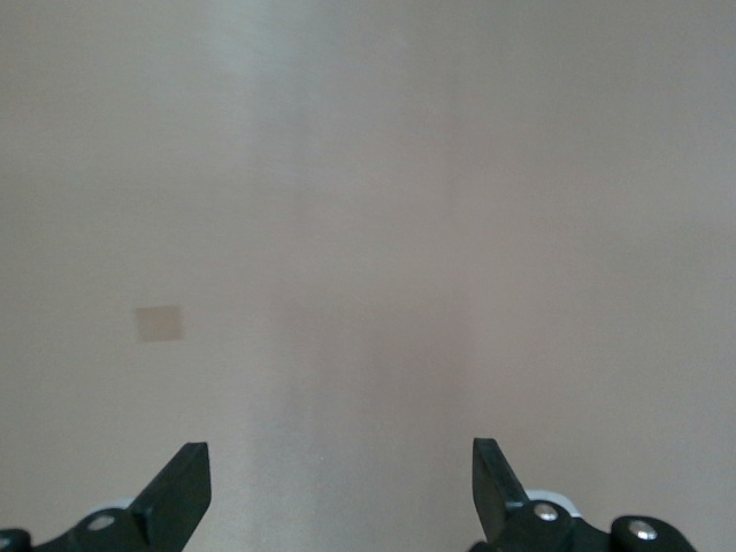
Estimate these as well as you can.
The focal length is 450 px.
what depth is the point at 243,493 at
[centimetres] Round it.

31 centimetres

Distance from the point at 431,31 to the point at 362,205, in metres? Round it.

0.12 metres

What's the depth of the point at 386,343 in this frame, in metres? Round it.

0.31 metres

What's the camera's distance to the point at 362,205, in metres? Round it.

0.30 metres

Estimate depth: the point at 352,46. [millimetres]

289 millimetres

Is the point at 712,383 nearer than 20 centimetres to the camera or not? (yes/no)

no

